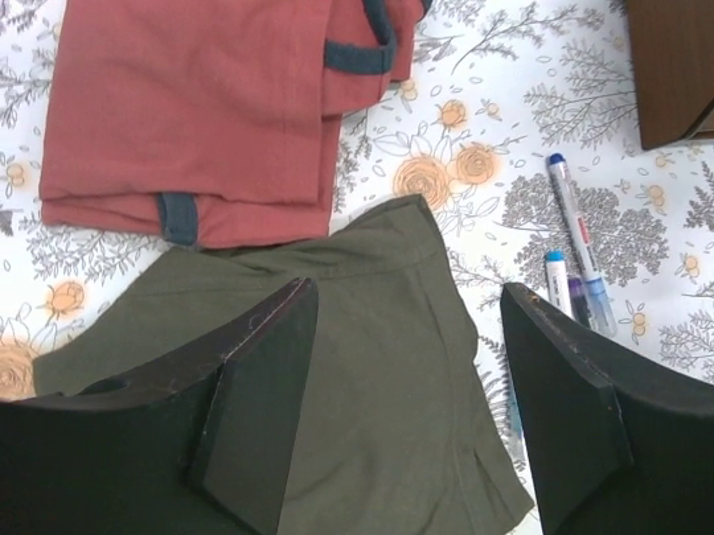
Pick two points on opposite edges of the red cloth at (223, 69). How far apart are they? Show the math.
Physical size: about 18.6 cm
Opposite edges: (60, 45), (382, 93)
Size in pixels = sqrt((382 - 60)^2 + (93 - 45)^2) = 326 px
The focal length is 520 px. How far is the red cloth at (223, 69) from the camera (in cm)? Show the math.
Depth = focal length * physical size / size in pixels = 520 * 18.6 / 326 = 29.7 cm
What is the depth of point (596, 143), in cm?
38.3
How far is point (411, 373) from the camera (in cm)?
31.6
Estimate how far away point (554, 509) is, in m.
0.10
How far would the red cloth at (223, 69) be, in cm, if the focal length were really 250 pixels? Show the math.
Depth = focal length * physical size / size in pixels = 250 * 18.6 / 326 = 14.3 cm
